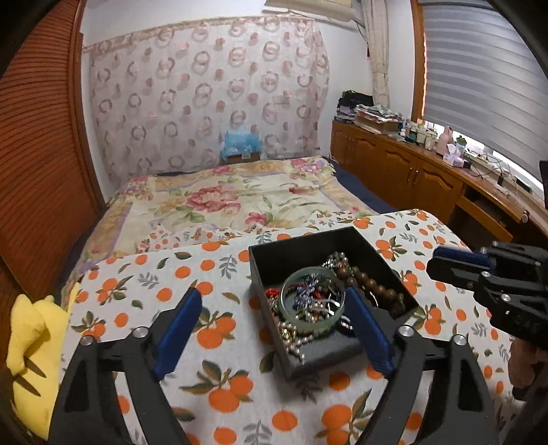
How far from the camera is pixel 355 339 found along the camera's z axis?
0.18 m

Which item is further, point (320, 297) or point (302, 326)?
point (320, 297)

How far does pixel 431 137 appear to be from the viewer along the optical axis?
1175 millimetres

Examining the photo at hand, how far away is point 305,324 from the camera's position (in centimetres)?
18.7

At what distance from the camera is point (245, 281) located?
0.25 meters

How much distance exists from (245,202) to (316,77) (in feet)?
5.35

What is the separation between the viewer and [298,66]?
1.53 metres

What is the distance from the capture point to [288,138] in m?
1.94

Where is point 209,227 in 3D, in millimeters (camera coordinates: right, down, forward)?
(-251, -22, 803)

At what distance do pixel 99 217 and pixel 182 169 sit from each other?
1178 millimetres

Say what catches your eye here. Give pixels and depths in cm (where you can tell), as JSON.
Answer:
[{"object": "orange-print cloth", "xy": [144, 294], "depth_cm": 22.1}, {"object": "bed", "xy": [233, 199], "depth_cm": 99.5}, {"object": "pearl strand", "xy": [295, 342]}, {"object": "pale green bangle", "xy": [312, 301]}, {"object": "box", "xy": [308, 246], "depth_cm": 23.5}]

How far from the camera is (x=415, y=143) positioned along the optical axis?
1338mm

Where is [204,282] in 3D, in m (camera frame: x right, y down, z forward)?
(-0.084, 0.061, 0.244)

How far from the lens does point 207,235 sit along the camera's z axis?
0.64 meters

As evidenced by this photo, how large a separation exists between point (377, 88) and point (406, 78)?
1.081ft

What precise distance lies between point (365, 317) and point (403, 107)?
217.1 centimetres

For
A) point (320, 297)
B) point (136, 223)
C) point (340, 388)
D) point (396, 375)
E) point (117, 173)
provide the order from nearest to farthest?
1. point (396, 375)
2. point (340, 388)
3. point (320, 297)
4. point (136, 223)
5. point (117, 173)

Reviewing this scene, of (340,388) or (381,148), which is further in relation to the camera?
(381,148)
